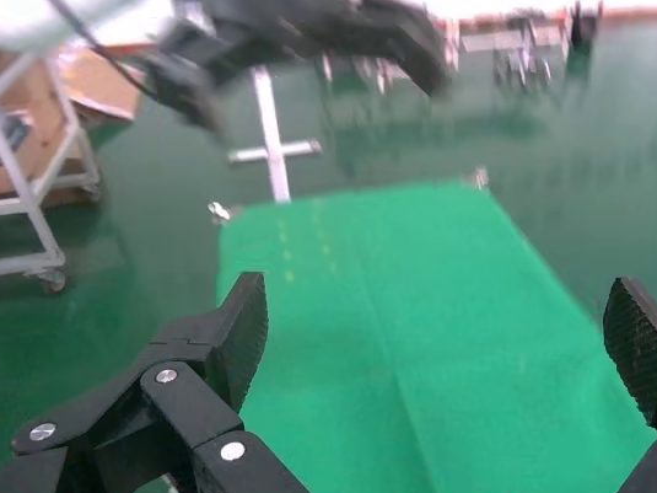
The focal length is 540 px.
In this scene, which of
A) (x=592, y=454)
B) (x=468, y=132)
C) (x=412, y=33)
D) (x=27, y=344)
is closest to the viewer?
(x=412, y=33)

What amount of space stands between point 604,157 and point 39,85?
200.3 cm

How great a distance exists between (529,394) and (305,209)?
0.64 metres

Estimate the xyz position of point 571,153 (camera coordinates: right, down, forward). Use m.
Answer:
(1.020, -0.394, 2.136)

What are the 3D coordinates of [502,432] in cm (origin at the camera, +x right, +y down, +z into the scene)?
(22.2, 23.7, 65.3)

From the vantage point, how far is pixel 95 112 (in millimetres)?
2696

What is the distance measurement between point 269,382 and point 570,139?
1962 millimetres

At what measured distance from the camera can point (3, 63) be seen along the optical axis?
1536 millimetres

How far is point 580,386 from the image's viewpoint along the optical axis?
2.240 ft

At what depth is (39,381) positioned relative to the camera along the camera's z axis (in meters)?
1.41

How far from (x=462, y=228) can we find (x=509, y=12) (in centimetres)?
273.1

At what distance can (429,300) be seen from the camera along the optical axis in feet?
2.84

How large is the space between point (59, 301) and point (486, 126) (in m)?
1.85

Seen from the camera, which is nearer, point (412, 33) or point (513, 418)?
point (412, 33)

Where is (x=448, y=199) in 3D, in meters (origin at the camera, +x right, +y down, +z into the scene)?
(0.256, -0.099, 1.115)

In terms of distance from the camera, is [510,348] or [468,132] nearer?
[510,348]

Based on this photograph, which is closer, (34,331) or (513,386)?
(513,386)

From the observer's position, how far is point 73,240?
190.7 centimetres

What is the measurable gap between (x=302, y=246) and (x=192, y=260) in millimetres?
773

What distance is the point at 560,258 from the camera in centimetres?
159.5

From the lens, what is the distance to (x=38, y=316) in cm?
161.6

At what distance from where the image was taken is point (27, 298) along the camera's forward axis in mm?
1687

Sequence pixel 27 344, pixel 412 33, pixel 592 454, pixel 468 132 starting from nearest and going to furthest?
pixel 412 33
pixel 592 454
pixel 27 344
pixel 468 132
